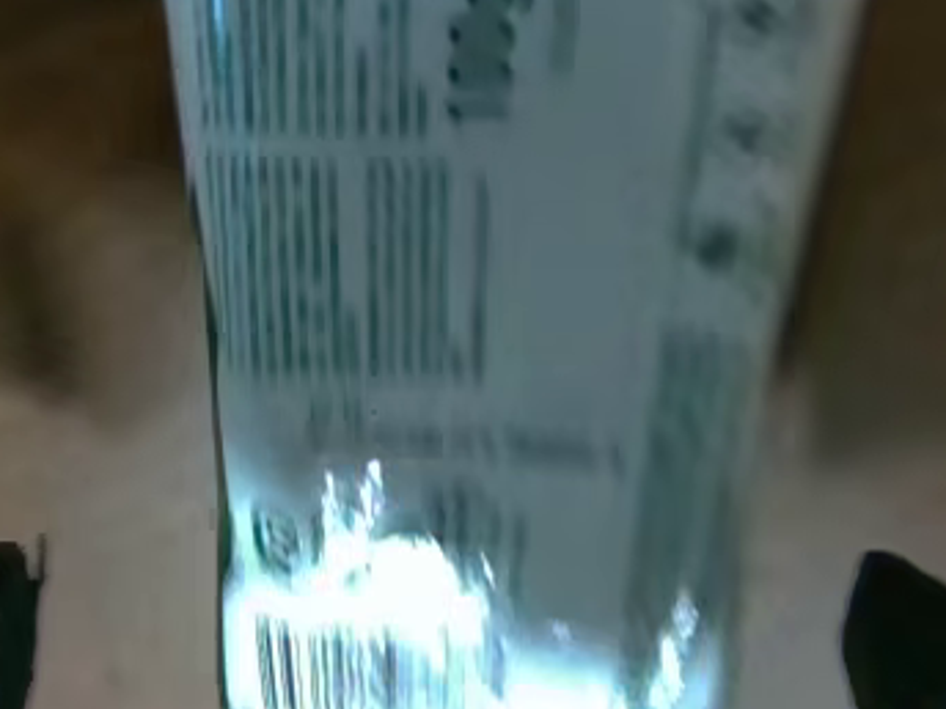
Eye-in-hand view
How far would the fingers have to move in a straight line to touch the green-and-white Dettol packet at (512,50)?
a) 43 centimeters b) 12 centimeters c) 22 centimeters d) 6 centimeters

d

